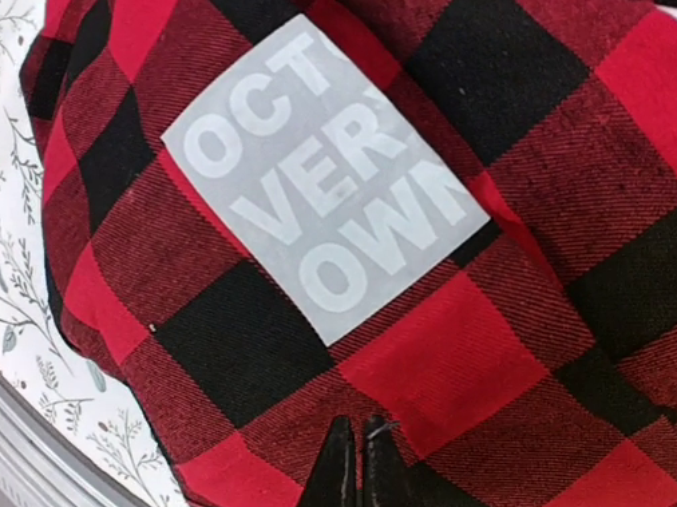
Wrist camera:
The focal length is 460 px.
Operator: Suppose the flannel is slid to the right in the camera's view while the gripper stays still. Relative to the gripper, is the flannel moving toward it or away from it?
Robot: Away from it
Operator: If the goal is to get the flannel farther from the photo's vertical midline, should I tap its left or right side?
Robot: Left
